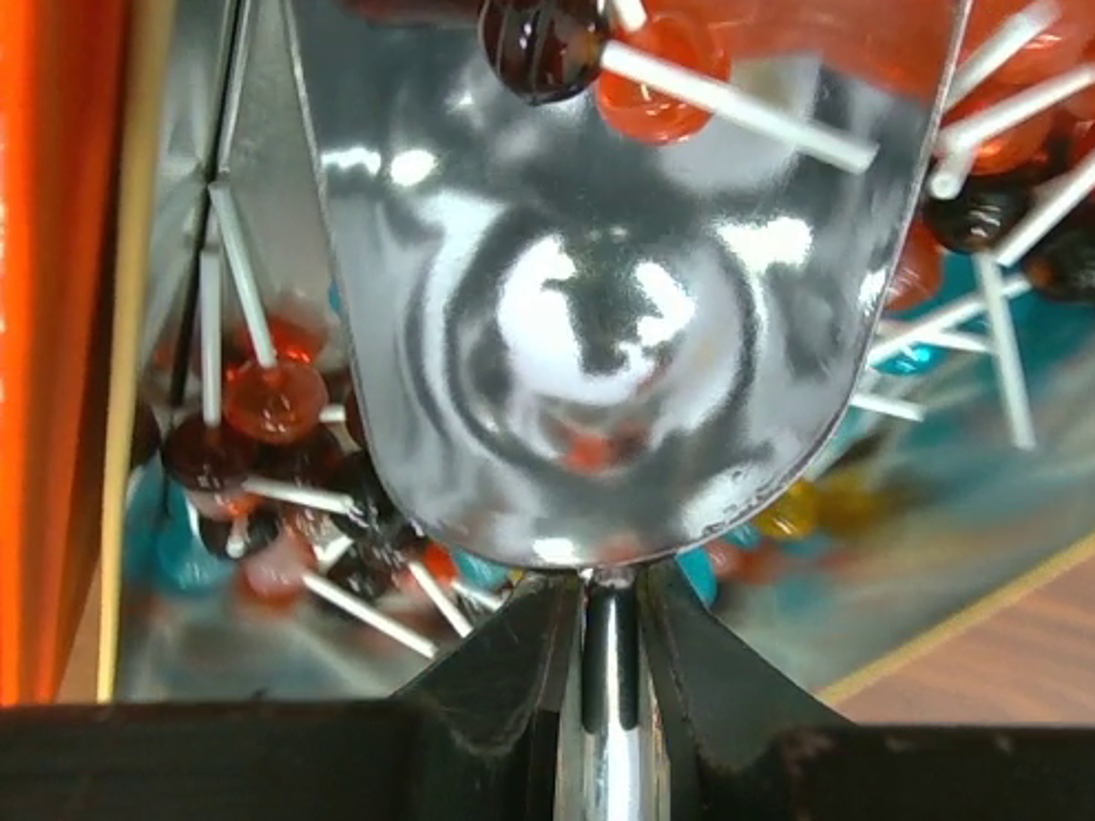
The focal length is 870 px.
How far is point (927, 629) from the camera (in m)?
0.16
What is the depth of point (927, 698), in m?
0.32
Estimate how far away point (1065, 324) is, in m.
0.13
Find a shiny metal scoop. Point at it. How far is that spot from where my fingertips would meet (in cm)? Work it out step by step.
Where the fingertips would meet: pixel (611, 557), depth ≈ 14.9 cm
Shiny metal scoop: pixel (609, 328), depth ≈ 10.8 cm
Forward = object depth − fingertip depth = 10.8 − 14.9 = -4.1 cm
Right of the fingertips ≈ 0.0 cm
Down from the fingertips ≈ -3.3 cm
Distance = √(forward² + right² + down²) = √((-4.1)² + 0.0² + (-3.3)²) = 5.3 cm
